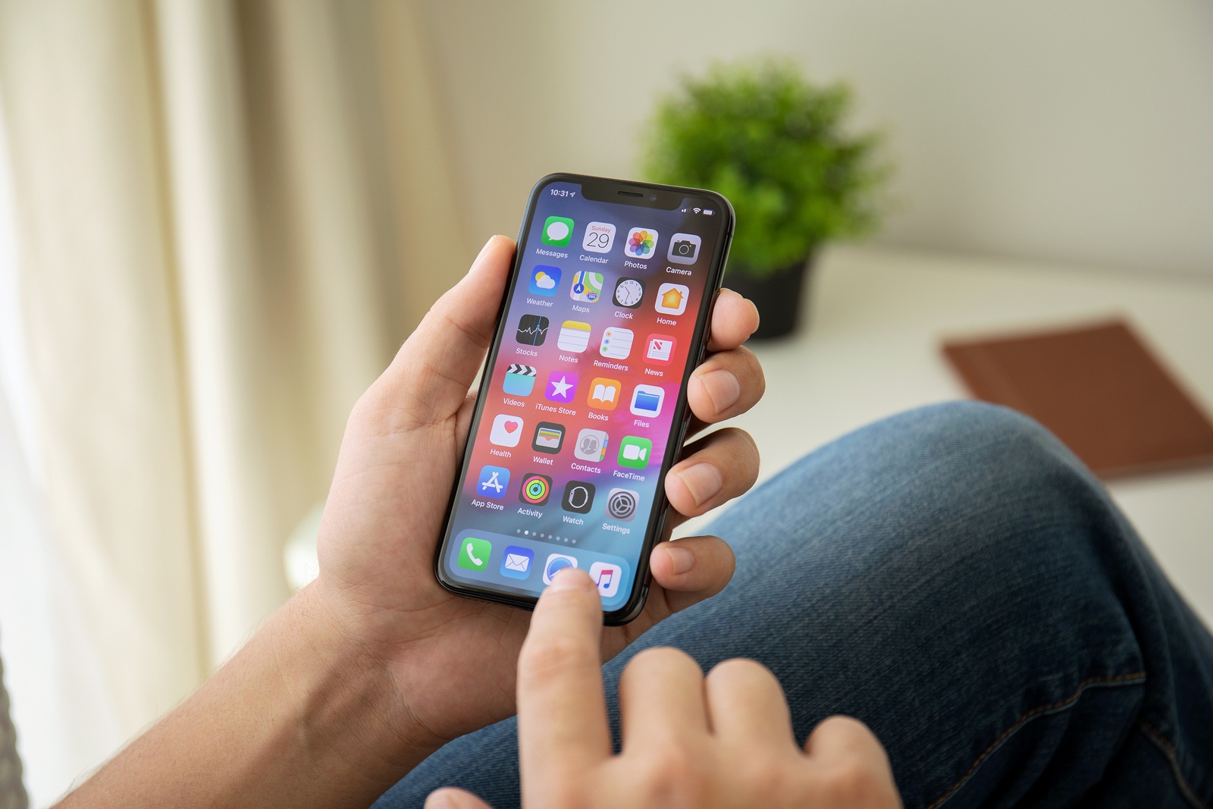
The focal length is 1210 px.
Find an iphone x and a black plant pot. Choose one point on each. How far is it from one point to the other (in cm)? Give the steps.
Iphone x: pixel (587, 390), depth ≈ 41.4 cm
Black plant pot: pixel (774, 297), depth ≈ 70.5 cm
Difference across the image ≈ 11.9 cm
Depth difference = 70.5 − 41.4 = 29.1 cm
Distance = √(difference across the image² + depth difference²) = √(11.9² + 29.1²) = 31.4 cm
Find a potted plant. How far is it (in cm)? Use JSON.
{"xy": [772, 172], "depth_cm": 67.7}
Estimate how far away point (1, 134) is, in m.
0.525
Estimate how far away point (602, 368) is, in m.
0.415
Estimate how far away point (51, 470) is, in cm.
57.1
